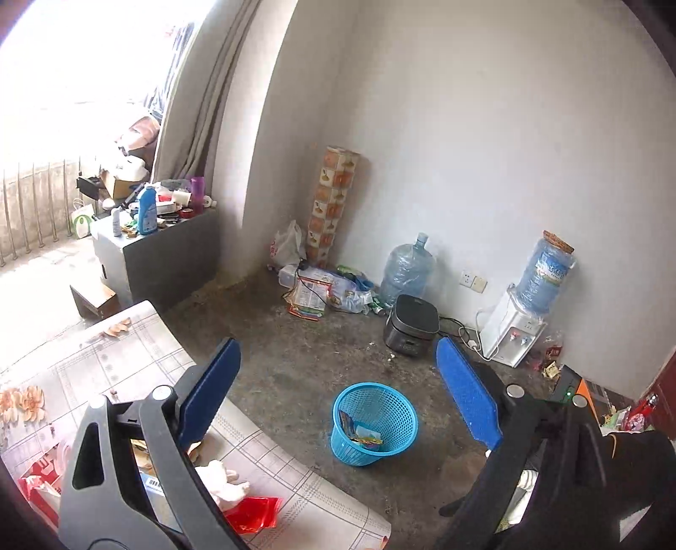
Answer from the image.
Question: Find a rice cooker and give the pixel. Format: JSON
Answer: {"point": [411, 324]}

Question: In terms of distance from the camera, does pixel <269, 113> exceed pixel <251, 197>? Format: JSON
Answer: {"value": false}

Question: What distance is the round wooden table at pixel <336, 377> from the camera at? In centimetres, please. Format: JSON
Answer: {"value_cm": null}

